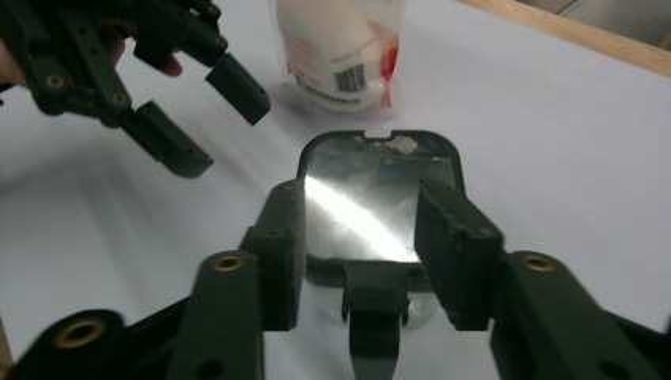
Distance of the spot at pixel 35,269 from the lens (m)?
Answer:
Roughly 0.243 meters.
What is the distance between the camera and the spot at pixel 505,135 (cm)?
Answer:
The camera is 27.3 centimeters from the spot at pixel 505,135.
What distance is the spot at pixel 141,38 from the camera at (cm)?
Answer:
Roughly 19.7 centimeters.
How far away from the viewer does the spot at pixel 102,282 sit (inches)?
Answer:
Somewhere near 9.2 inches.
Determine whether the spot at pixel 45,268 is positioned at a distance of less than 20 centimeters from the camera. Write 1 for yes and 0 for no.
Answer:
0
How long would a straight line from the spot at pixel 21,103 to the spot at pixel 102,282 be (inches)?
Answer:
Roughly 10.4 inches in a straight line.
